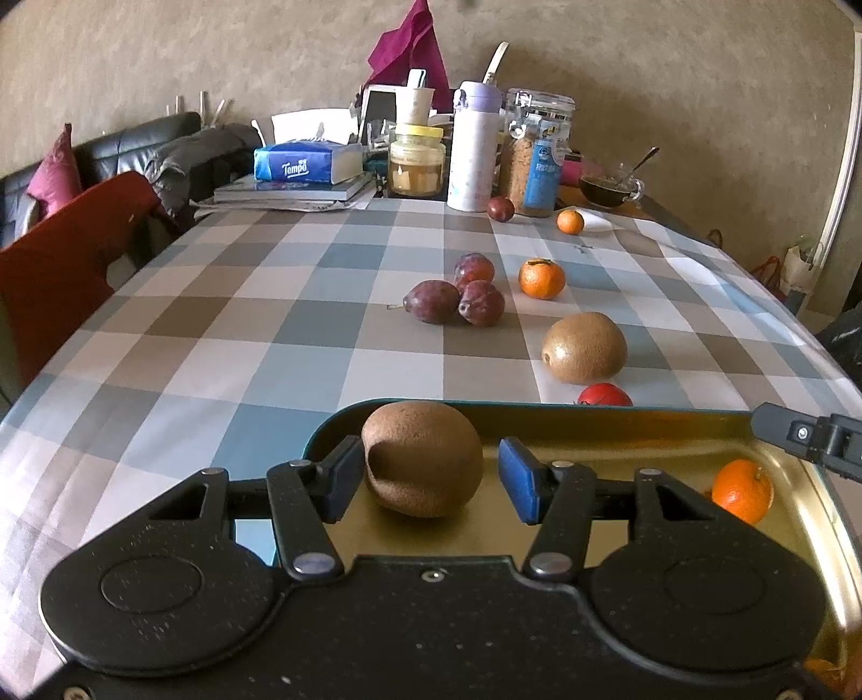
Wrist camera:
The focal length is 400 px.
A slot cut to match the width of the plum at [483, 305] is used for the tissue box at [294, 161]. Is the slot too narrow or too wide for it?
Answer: too narrow
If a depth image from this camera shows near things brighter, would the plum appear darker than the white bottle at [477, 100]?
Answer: no
